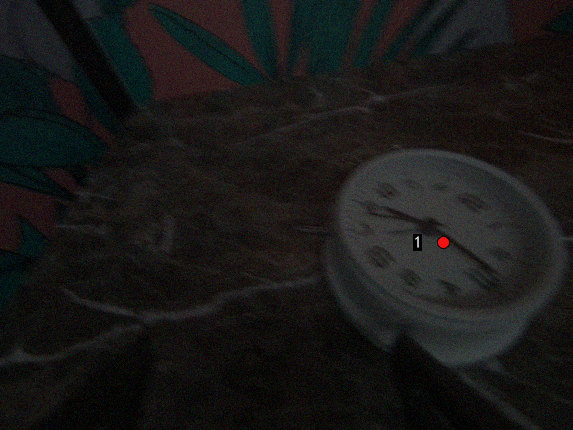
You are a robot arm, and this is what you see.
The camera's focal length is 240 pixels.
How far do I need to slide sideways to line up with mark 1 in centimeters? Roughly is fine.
9 centimetres right.
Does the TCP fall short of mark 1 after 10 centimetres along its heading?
Nope.
